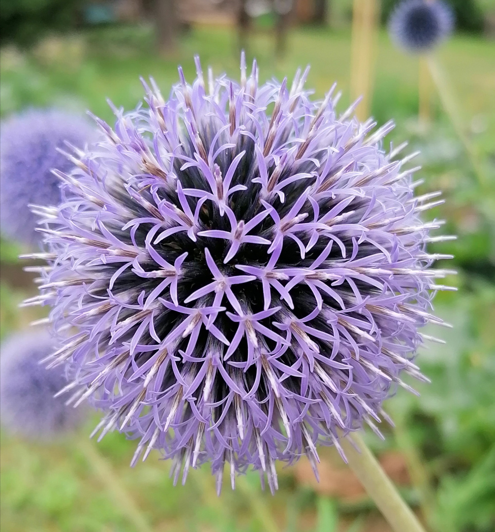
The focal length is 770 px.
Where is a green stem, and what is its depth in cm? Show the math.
Location: (454, 114)
Edges: (429, 57), (484, 184)
Size in pixels = √((484 - 429)² + (184 - 57)²) = 138 px
Actual size ≈ 9.0 cm
Distance = focal length × actual size / size in pixels = 770 × 9.0 / 138 = 50.2 cm
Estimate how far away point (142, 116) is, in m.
0.312
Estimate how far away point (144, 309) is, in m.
0.284
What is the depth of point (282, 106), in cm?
30.3
